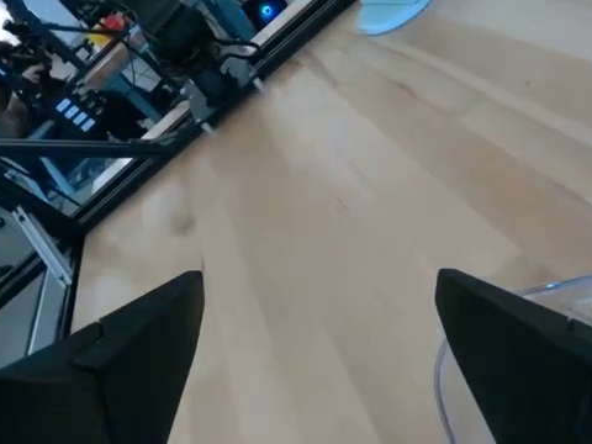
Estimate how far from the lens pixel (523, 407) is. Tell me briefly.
From where the picture was taken, pixel (523, 407) is about 75 mm away.

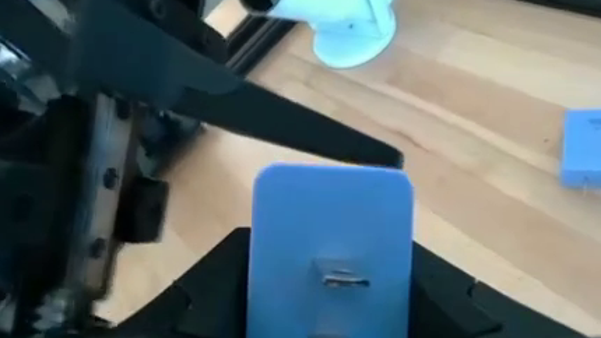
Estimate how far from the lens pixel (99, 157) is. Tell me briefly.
From where the picture was taken, pixel (99, 157) is about 125 mm away.

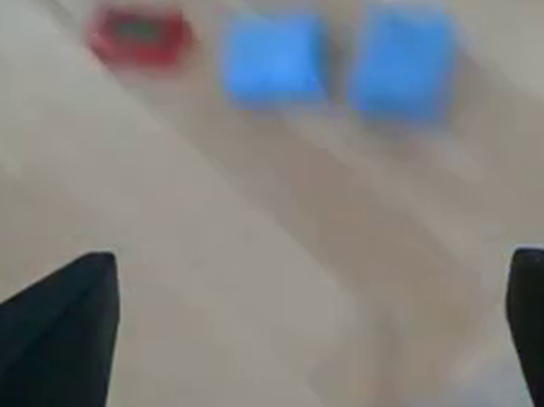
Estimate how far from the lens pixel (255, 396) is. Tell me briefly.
From where the picture was taken, pixel (255, 396) is about 385 mm away.

